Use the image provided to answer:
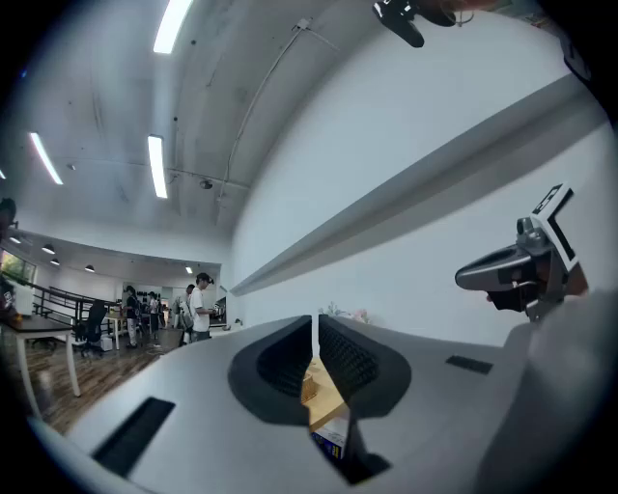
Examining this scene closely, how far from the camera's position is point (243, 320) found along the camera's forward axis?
87.18 inches

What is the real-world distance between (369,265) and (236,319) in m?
2.704

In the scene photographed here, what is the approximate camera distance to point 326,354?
9.3 cm

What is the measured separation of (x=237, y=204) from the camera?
2.724 metres

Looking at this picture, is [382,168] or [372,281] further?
[372,281]

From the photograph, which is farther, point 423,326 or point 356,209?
point 356,209

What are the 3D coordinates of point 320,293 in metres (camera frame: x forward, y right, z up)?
(0.879, 0.053, -0.300)

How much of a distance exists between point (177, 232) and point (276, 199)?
119.94 inches

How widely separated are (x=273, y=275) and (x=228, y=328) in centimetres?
148.1

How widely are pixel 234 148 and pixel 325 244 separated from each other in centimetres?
178.1

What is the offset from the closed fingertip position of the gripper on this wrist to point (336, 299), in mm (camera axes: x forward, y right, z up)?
(663, 130, -246)

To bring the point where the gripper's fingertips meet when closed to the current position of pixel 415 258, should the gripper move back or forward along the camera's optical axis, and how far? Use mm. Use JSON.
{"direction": "forward", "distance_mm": 377}

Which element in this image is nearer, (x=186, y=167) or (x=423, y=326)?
(x=423, y=326)

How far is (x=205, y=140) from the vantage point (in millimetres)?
1526

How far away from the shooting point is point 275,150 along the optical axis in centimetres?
155.7

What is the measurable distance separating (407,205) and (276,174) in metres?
1.236

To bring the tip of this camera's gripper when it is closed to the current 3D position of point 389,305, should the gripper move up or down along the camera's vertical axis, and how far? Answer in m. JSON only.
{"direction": "down", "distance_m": 0.195}

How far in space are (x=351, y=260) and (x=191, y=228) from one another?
3.731 metres

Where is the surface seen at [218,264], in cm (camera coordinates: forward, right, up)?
(309.9, -219.5, -45.5)

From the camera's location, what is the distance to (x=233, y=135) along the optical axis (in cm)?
159.1

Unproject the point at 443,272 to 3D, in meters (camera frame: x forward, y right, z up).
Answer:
(0.399, 0.458, -0.093)

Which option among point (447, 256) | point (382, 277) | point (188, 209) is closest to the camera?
point (447, 256)

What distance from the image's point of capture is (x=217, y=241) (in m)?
3.197

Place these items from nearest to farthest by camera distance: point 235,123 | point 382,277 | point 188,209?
point 382,277 < point 235,123 < point 188,209

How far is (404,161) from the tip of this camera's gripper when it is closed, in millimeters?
539

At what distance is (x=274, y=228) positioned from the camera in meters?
1.163

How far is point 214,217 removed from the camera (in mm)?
3144
